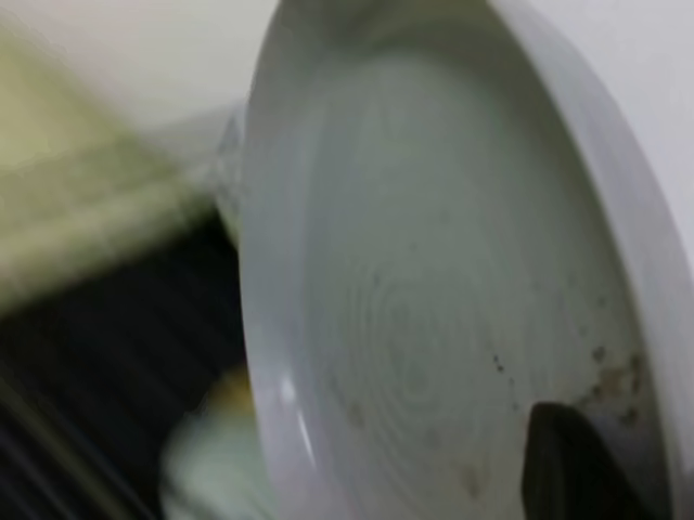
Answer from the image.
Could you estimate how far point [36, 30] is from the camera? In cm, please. Around 61.9 cm
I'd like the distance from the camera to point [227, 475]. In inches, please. Around 13.3 in
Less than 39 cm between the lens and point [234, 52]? No
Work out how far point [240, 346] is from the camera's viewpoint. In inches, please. Around 18.8 in
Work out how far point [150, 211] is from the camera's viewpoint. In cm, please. Around 52.7 cm
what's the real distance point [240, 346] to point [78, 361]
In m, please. Around 0.111 m
